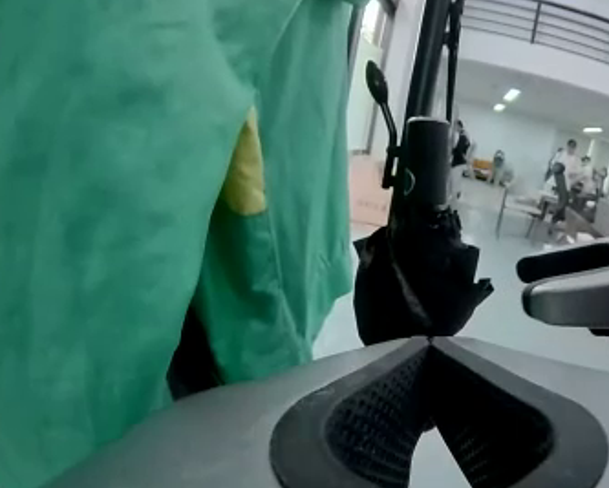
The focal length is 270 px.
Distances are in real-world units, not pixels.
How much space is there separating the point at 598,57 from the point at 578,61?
39.4 centimetres

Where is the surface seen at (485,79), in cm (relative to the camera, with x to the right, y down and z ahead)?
(270.0, -267.2, 325.5)

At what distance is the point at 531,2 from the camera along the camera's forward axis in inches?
89.66

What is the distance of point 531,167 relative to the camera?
3.284 m

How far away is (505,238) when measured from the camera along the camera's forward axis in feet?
9.236

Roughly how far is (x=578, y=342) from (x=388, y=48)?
4.033 m

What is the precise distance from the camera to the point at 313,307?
16.17 inches

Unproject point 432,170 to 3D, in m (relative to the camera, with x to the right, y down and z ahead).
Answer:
(0.094, -0.055, 0.189)

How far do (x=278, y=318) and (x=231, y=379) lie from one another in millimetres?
57

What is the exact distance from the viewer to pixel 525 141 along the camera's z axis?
323.2cm

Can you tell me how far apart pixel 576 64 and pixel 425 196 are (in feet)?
16.927

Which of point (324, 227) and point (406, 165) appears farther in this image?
point (324, 227)

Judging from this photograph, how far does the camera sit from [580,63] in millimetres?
2209

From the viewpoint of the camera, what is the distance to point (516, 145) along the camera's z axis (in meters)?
3.338

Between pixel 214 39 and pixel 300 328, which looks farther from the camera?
pixel 300 328

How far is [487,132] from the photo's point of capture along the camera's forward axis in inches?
140.37

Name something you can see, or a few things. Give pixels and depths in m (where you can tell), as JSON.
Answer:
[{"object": "black folded umbrella", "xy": [416, 267], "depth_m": 0.199}, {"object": "green jacket", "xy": [106, 103]}]

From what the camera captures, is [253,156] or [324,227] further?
[324,227]
